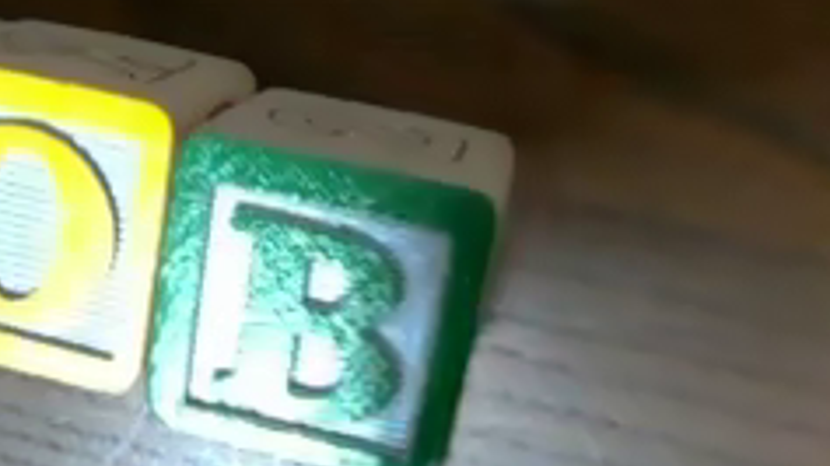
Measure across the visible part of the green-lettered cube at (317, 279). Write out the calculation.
Actual size: about 2.9 cm
Edge pixels: (165, 245), (476, 315)
Apparent size = sqrt((476 - 165)^2 + (315 - 245)^2) = 319 px
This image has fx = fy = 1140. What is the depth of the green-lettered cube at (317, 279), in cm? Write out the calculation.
Depth = focal length * actual size / apparent size = 1140 * 2.9 / 319 = 10.4 cm
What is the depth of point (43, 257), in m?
0.109
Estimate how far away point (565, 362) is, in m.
0.134
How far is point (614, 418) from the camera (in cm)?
13.5
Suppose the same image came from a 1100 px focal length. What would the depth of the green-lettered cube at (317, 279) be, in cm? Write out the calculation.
Depth = focal length * actual size / apparent size = 1100 * 2.9 / 319 = 10.0 cm
